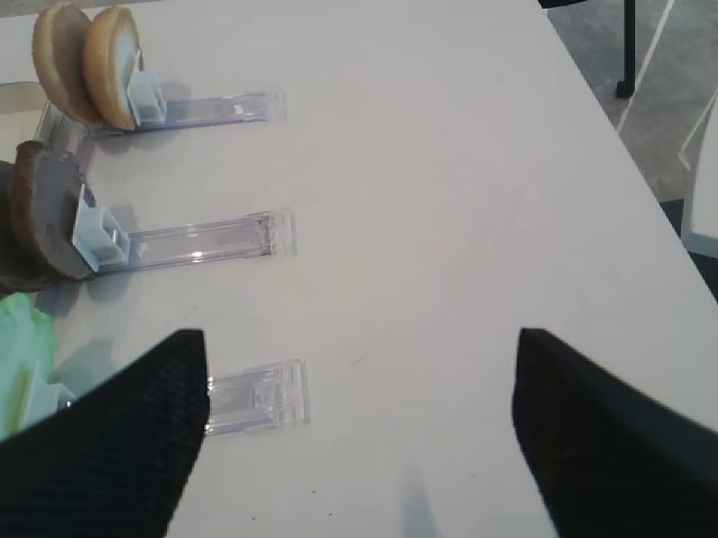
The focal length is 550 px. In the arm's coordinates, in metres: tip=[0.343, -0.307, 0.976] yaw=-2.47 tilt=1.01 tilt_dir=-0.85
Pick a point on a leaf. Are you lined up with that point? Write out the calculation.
Leaf: pixel (20, 353)
Spot straight below the gripper: (382, 523)
Error right in the picture ~ -0.173 m
Error up in the picture ~ 0.067 m
Picture right, in the arm's axes = (cos(yaw), sin(yaw)) = (cos(-2.47), sin(-2.47)) = (-0.783, -0.622)
Picture up, in the arm's axes = (-sin(yaw), cos(yaw)) = (0.622, -0.783)
Move = error right * picture right + error up * picture up = -0.173 * (-0.783, -0.622) + 0.067 * (0.622, -0.783) = (0.177, 0.055) m
Target = tip + move = (0.343, -0.307) + (0.177, 0.055) = (0.520, -0.252) m
Length of the move = sqrt(0.177**2 + 0.055**2) = 0.185 m
Lined up (within 0.02 m)? 0.185 >= 0.02, so no
